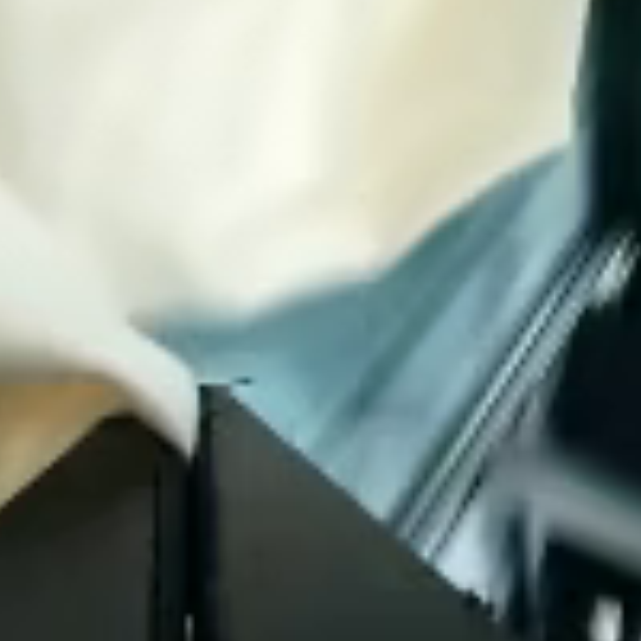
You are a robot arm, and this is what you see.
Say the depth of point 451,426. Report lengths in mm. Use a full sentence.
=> From the viewpoint of this photo, point 451,426 is 599 mm away.
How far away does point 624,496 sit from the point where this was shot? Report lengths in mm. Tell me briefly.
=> The z-distance from the camera to point 624,496 is 622 mm.
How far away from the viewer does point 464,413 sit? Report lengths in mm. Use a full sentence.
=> The distance between the camera and point 464,413 comes out to 609 mm.
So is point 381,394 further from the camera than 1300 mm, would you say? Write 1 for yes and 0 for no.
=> 0
